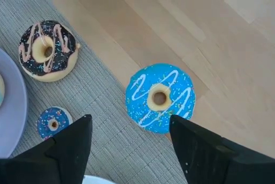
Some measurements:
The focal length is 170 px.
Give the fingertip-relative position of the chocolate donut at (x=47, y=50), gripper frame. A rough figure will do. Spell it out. Left: eleven centimetres, up: three centimetres and forward: sixteen centimetres
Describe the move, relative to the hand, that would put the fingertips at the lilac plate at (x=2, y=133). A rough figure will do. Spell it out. Left: eighteen centimetres, down: eight centimetres and forward: twelve centimetres
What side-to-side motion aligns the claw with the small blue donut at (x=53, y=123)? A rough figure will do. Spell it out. Left: ten centimetres
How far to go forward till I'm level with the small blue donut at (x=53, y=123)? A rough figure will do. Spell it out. Eleven centimetres
